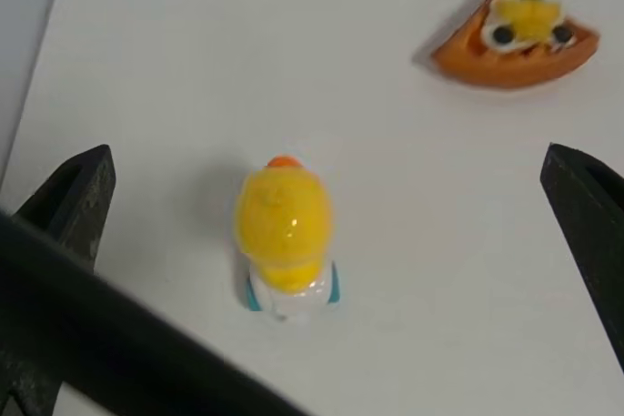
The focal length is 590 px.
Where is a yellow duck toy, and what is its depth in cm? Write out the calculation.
Pixel: (284, 221)
Edges: (237, 241), (331, 233)
Span in pixels = √((331 - 237)² + (241 - 233)²) = 94 px
True span ≈ 4.7 cm
Depth = focal length × true span / span in pixels = 590 × 4.7 / 94 = 29.5 cm
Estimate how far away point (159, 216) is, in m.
0.406
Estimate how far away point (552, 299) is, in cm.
36.6
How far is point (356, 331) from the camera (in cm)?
36.7
